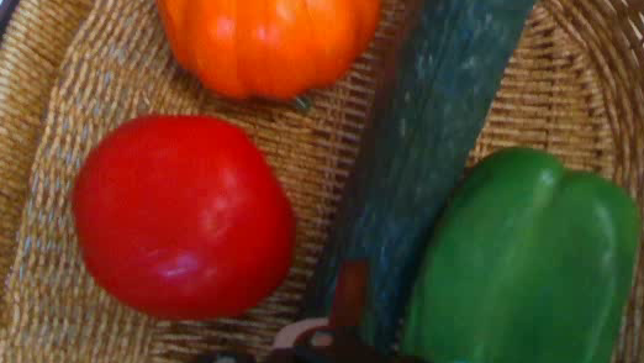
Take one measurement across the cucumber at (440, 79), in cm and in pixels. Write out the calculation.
Real span ≈ 3.3 cm
Edges: (400, 62), (492, 101)
Span in the image = √((492 - 400)² + (101 - 62)²) = 100 px
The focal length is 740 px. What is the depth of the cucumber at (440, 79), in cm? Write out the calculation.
Depth = focal length · real span / span in the image = 740 · 3.3 / 100 = 24.4 cm
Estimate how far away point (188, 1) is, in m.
0.261
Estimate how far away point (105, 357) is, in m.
0.291
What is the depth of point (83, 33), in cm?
29.1
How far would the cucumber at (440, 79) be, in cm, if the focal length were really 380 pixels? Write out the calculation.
Depth = focal length · real span / span in the image = 380 · 3.3 / 100 = 12.5 cm
